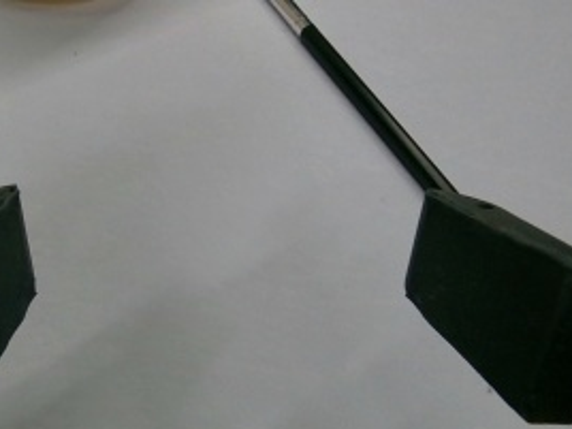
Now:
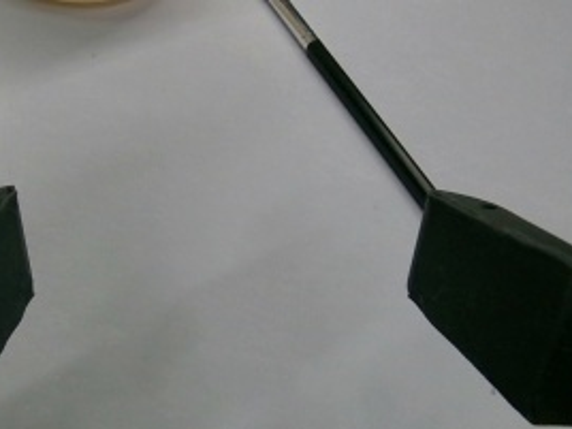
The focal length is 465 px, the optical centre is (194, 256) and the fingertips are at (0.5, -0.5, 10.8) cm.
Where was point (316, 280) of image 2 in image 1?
[321, 282]
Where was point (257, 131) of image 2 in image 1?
[252, 125]
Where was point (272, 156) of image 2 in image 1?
[269, 151]
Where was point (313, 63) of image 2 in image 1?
[308, 50]
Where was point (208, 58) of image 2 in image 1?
[196, 50]
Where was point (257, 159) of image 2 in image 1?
[253, 154]
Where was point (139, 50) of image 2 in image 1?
[123, 45]
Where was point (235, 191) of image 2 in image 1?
[232, 190]
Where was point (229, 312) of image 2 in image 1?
[230, 320]
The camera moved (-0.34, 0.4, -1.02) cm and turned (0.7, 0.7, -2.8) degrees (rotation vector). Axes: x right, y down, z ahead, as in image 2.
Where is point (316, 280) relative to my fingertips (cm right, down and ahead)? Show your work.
Match in image 1: (321, 282)
Lens distortion: small
Without the rotation = (321, 282) rotated by (-0.7, -0.7, 2.8) degrees = (313, 294)
Shift in y = 294 - 280 = 14 px
Pixels from centre = 294 - 256 = 38 px
Depth = (focal length * move down - pixels from centre * move ahead) / shift = (465 * 0.4 - 38 * (-1.02)) / 14 = (186 - (-38.76)) / 14 = 224.76 / 14 = 16.1 cm
Right of the camera = (x - centre x) * depth / focal length = (316 - 194) * 16.1 / 465 = 4.2 cm
Down from the camera = (y - centre y) * depth / focal length = (280 - 256) * 16.1 / 465 = 0.8 cm
From the fingertips = (right, down, depth) - fingertips = (4.2, 0.8, 16.1) - (0.5, -0.5, 10.8) = (3.7, 1.3, 5.3) cm
Would closing now pinch that exact spot? no
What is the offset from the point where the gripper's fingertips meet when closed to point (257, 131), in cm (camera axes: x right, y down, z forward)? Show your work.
Match in image 1: (252, 125)
Lens distortion: small
Without the rotation = (252, 125) rotated by (-0.7, -0.7, 2.8) degrees = (252, 134)
Shift in x = 252 - 257 = -5 px, too small to triangulate
Depth by eye ~ 18.7 cm
Right of the camera = (x - centre x) * depth / focal length = (257 - 194) * 18.7 / 465 = 2.5 cm
Down from the camera = (y - centre y) * depth / focal length = (131 - 256) * 18.7 / 465 = -5.0 cm
From the fingertips = (right, down, depth) - fingertips = (2.5, -5.0, 18.7) - (0.5, -0.5, 10.8) = (2.0, -4.5, 7.9) cm
Would closing now pinch that exact spot? no
